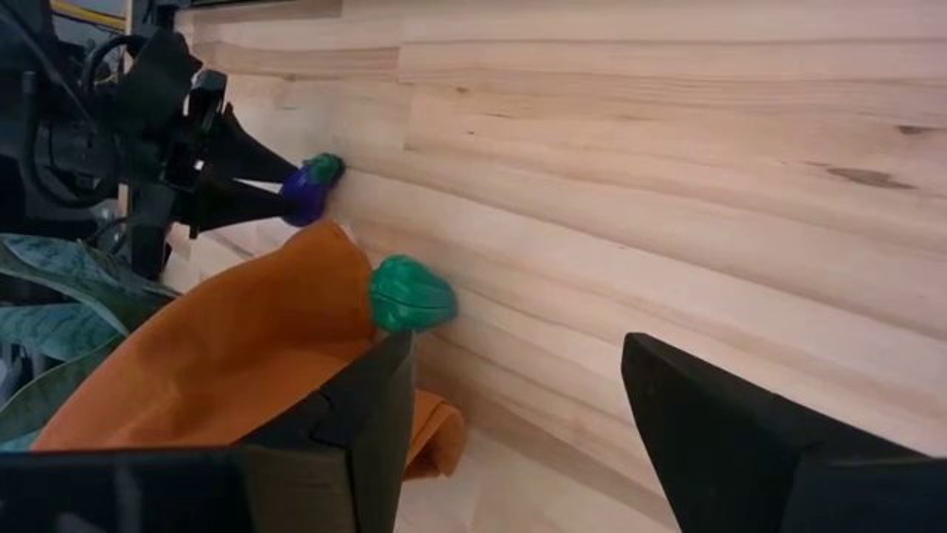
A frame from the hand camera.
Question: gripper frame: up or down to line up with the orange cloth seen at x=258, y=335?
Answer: down

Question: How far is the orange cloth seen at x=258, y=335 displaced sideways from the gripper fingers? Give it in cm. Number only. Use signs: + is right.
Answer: -13.6

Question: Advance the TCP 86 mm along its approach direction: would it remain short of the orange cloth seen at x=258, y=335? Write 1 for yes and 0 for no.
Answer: 1

